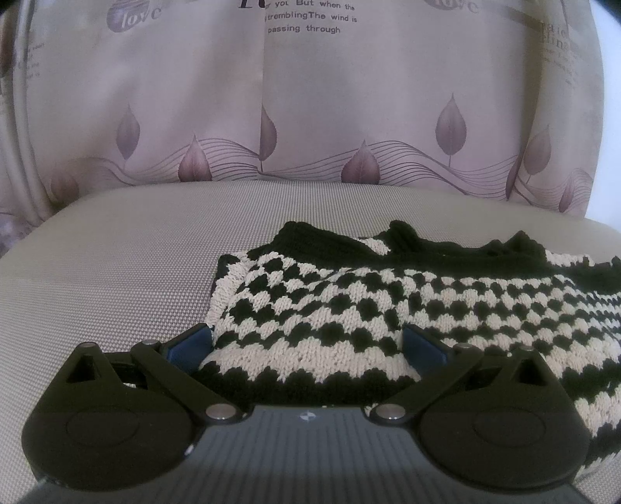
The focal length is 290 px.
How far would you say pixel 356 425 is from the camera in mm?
57

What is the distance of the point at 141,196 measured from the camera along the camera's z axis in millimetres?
380

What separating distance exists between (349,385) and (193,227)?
25.3 centimetres

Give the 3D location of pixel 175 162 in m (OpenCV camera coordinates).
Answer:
(-0.214, -0.146, 0.400)

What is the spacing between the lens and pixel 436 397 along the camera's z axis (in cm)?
6.4

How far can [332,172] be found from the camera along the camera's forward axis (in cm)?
40.0

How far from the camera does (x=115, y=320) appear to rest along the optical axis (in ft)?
0.575

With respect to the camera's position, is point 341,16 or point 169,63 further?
point 169,63

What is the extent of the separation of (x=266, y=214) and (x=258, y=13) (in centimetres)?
27.5

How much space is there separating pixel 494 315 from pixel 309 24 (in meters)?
0.336

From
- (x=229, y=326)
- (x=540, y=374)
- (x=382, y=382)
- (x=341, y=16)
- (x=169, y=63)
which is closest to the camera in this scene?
(x=540, y=374)

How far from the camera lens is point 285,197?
1.189 ft

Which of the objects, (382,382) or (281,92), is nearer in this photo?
(382,382)

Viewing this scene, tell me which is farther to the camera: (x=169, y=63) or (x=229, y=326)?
(x=169, y=63)

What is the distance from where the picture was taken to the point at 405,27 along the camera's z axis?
0.276m

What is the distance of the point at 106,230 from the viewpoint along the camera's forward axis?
29.3 centimetres

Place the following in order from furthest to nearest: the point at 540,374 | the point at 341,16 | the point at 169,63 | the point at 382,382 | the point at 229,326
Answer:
the point at 169,63, the point at 341,16, the point at 229,326, the point at 382,382, the point at 540,374

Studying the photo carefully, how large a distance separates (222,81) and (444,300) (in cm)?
37.9

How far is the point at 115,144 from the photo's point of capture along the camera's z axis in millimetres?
380

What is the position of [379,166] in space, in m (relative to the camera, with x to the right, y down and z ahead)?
(0.100, -0.128, 0.396)

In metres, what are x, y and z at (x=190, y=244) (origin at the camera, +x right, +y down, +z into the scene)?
(-0.119, -0.010, 0.266)

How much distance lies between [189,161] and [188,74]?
139 mm

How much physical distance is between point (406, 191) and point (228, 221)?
10.01 inches
